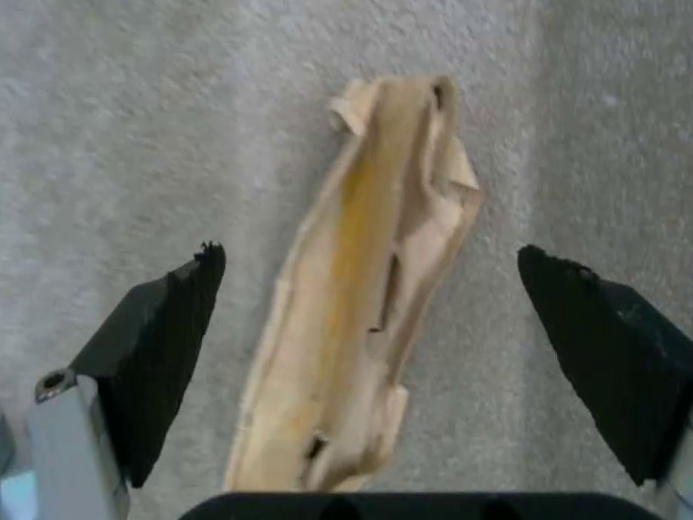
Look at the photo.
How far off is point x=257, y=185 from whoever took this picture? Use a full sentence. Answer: Point x=257, y=185 appears at a camera distance of 19.7 cm.
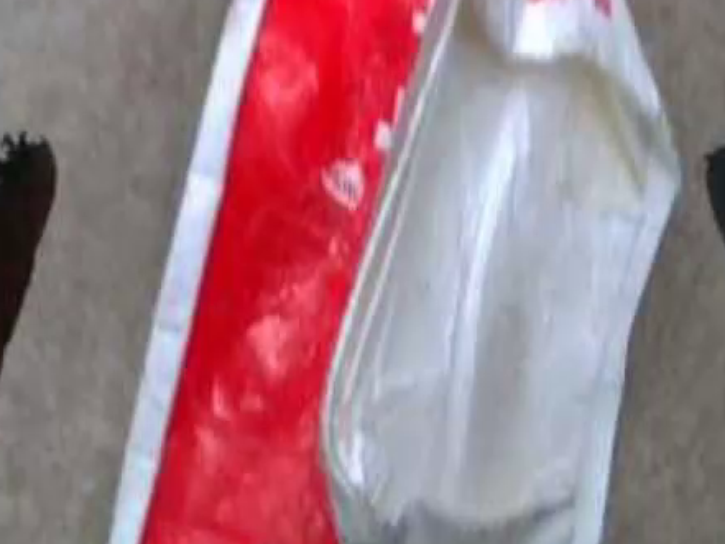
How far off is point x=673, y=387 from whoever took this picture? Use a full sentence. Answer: Point x=673, y=387 appears at a camera distance of 17.3 cm.
